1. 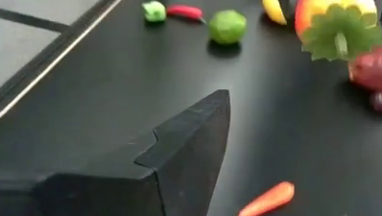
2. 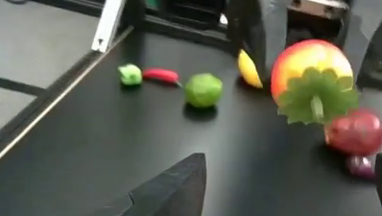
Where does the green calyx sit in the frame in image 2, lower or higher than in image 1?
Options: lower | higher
lower
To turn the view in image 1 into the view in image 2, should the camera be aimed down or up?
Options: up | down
up
